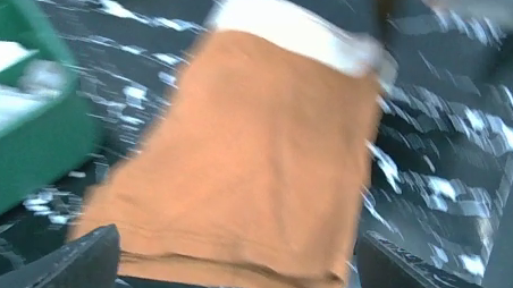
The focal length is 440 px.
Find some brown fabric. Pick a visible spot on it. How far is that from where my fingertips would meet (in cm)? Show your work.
Where the fingertips would meet: pixel (239, 244), depth ≈ 14.9 cm
Brown fabric: pixel (240, 193), depth ≈ 29.4 cm
Forward = object depth - fingertip depth = 29.4 - 14.9 = 14.5 cm
Right of the fingertips ≈ -0.2 cm
Down from the fingertips ≈ -1.5 cm
Distance = sqrt(forward^2 + right^2 + down^2) = sqrt(14.5^2 + (-0.2)^2 + (-1.5)^2) = 14.6 cm
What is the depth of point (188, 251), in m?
0.287
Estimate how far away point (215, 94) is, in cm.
33.1
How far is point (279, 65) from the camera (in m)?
0.342
